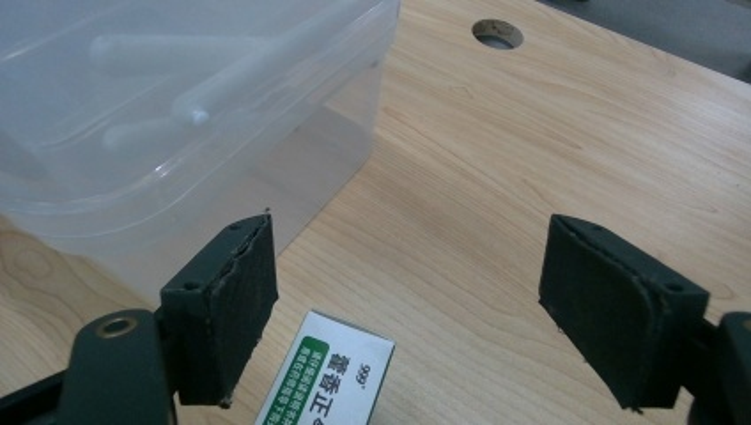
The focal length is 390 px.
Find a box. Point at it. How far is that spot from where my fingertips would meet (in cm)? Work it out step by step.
Where the fingertips would meet: at (404, 241), depth ≈ 11.2 cm
Box: at (325, 392), depth ≈ 10.1 cm
Ahead = object depth - fingertip depth = 10.1 - 11.2 = -1.1 cm
Right of the fingertips ≈ -2.2 cm
Down from the fingertips ≈ 3.9 cm
Total distance = √(ahead² + right² + down²) = √((-1.1)² + (-2.2)² + 3.9²) = 4.6 cm
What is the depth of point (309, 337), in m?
0.11
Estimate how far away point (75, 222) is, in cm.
11.2
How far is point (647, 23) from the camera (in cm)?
146.6
